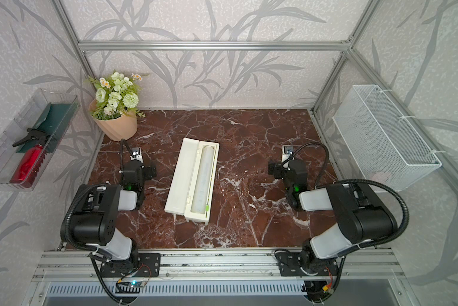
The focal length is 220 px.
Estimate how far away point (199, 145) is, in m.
0.99
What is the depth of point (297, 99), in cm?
123.7
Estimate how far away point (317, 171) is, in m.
1.00
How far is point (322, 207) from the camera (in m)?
0.60
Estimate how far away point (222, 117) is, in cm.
120.0
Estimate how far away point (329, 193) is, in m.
0.53
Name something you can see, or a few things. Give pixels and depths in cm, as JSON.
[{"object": "white green artificial flowers", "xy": [124, 90], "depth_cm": 88.4}, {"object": "terracotta flower pot", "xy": [125, 125], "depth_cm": 96.0}]
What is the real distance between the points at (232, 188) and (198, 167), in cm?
17.5
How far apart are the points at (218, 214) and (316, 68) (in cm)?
84.4
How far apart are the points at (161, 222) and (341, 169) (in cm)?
86.7
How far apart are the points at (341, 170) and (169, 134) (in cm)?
85.7
